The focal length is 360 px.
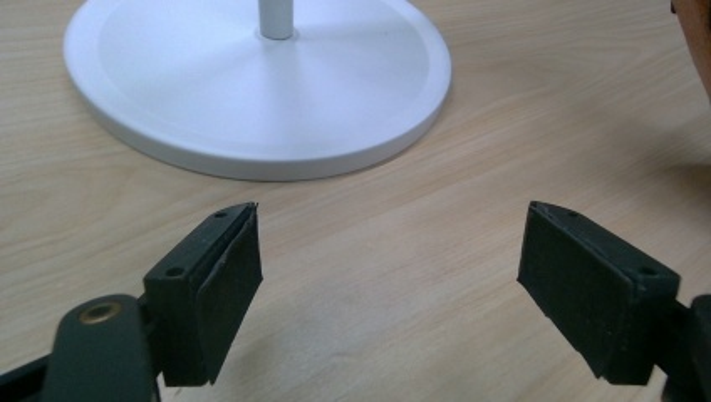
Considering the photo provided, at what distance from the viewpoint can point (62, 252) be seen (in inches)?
4.86

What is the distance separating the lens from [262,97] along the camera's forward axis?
17.2 cm

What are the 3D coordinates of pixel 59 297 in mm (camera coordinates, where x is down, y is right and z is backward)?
(31, -94, -114)

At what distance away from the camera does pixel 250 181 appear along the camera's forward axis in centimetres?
15.3

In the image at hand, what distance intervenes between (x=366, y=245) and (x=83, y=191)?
0.365 feet

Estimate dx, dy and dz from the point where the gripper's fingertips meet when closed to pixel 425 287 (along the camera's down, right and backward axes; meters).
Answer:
(0.026, 0.016, -0.022)

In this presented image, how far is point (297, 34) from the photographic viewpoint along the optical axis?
8.27 inches

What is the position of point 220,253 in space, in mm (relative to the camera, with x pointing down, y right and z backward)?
(11, -27, -73)

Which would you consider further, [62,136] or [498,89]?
[498,89]

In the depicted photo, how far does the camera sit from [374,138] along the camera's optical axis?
0.542 feet

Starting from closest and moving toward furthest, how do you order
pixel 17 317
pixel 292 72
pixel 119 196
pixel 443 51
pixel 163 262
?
pixel 163 262
pixel 17 317
pixel 119 196
pixel 292 72
pixel 443 51

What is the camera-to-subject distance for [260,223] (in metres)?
0.142

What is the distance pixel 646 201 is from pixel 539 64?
0.119m

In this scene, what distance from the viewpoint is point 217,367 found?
69 millimetres

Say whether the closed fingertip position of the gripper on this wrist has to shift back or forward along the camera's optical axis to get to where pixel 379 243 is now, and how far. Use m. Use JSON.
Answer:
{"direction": "forward", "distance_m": 0.032}

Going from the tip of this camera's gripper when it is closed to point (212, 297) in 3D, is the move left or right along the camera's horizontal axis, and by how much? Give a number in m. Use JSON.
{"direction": "left", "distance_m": 0.037}

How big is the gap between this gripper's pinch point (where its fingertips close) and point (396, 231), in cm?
3.7

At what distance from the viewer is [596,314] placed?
68mm

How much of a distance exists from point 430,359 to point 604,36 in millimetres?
315

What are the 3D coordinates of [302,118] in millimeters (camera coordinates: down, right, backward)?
(-38, -23, -167)

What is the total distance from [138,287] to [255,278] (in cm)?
5.7

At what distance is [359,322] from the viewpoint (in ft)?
0.405

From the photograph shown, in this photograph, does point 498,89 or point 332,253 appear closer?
point 332,253

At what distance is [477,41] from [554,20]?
0.096 meters

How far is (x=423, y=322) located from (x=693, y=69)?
32.0 centimetres

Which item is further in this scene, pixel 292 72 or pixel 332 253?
pixel 292 72

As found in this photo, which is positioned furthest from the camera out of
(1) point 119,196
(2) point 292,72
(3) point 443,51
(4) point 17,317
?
(3) point 443,51
